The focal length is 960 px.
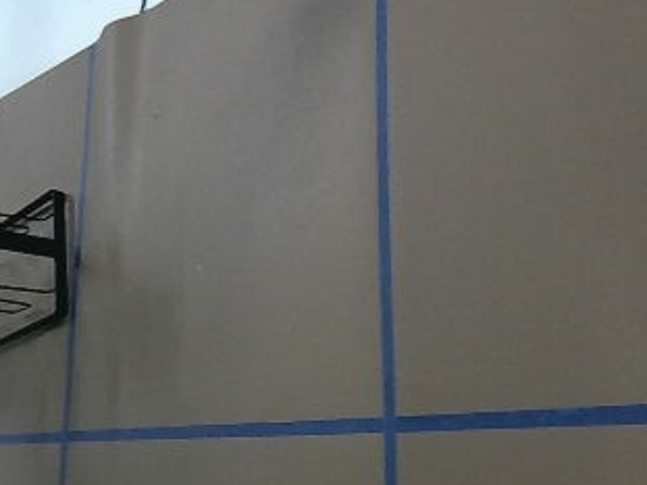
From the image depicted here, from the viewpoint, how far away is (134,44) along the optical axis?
36.19 inches

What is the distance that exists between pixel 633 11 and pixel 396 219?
19.0cm

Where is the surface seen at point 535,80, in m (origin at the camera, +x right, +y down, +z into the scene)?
(0.124, -0.095, 0.575)

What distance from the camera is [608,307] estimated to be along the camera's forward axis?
51.3cm

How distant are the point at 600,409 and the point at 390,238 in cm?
18.5

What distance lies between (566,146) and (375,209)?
144 mm

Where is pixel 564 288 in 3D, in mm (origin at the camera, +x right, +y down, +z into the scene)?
(131, 25, 534)

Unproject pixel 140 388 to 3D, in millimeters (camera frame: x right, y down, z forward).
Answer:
(-155, 124, 804)

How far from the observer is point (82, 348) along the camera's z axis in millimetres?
886

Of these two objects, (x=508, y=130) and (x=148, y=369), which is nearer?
(x=508, y=130)

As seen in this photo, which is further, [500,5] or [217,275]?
[217,275]

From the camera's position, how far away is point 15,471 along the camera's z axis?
0.94 m

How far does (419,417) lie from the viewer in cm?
58.7

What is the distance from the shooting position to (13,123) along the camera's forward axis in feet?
3.56

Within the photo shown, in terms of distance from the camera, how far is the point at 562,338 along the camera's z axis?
1.734 ft

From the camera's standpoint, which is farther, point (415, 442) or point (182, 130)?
point (182, 130)

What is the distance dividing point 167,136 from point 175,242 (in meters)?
0.10

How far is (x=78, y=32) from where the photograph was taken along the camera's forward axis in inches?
48.34

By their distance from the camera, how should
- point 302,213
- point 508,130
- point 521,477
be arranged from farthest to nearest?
point 302,213 > point 508,130 > point 521,477

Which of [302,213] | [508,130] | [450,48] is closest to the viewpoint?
[508,130]

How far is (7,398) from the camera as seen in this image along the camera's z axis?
974 mm

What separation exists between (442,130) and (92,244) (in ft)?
1.37

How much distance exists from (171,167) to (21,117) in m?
0.33
